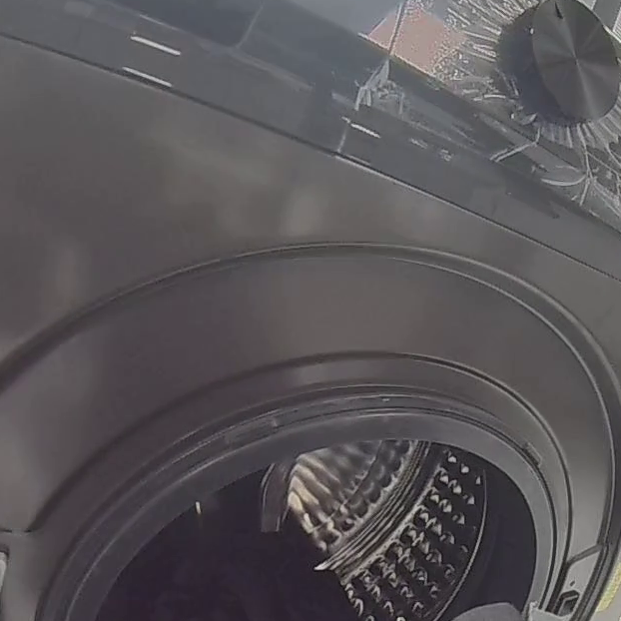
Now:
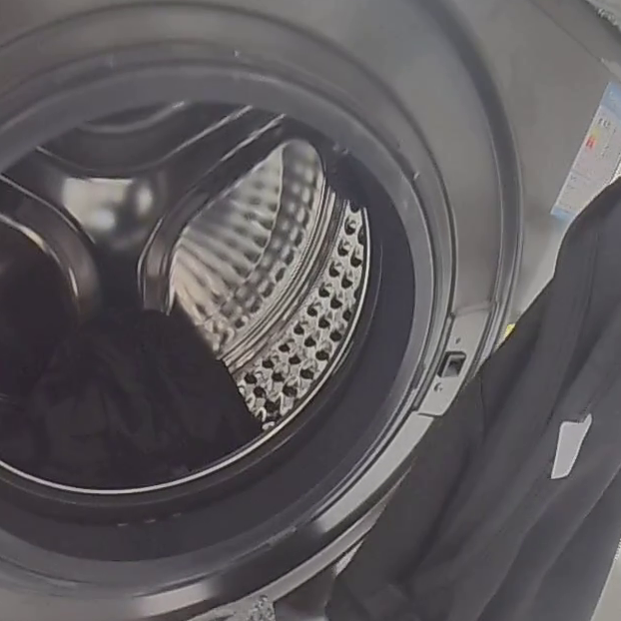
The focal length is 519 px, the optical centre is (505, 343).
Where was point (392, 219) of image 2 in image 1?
[515, 495]
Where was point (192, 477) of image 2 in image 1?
out of view
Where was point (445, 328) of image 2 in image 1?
[561, 574]
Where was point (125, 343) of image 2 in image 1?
[249, 569]
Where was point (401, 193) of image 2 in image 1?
[525, 478]
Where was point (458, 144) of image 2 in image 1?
[575, 424]
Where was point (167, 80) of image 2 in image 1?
[324, 429]
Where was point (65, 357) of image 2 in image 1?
[191, 578]
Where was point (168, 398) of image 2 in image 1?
out of view
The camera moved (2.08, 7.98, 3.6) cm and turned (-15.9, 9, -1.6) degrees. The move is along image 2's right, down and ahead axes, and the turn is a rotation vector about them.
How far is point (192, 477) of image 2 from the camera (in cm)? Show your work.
In image 1: out of view, so can't triangulate
Depth: about 36.3 cm
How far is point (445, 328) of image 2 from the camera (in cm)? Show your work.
In image 1: (561, 574)
Lens distortion: too large to triangulate
Depth: about 38.7 cm
